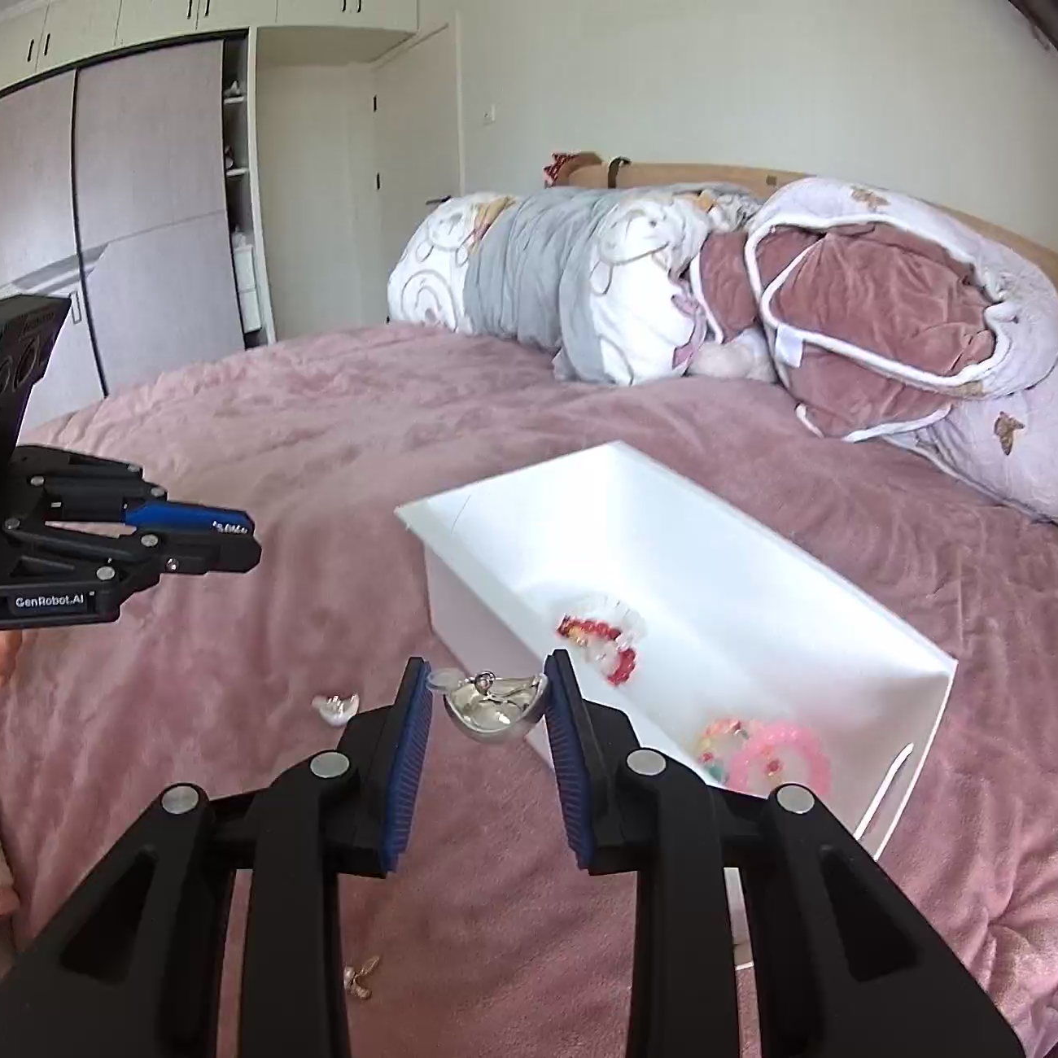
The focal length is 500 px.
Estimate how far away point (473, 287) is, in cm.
111.1
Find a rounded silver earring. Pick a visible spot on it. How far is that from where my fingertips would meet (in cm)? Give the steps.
Where the fingertips would meet: pixel (493, 679), depth ≈ 12.9 cm
Rounded silver earring: pixel (495, 706), depth ≈ 10.8 cm
Forward = object depth - fingertip depth = 10.8 - 12.9 = -2.1 cm
Right of the fingertips ≈ 0.0 cm
Down from the fingertips ≈ 0.1 cm
Straight-line distance = √(forward² + right² + down²) = √((-2.1)² + 0.0² + 0.1²) = 2.1 cm
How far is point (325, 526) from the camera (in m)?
0.39
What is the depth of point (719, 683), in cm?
30.5
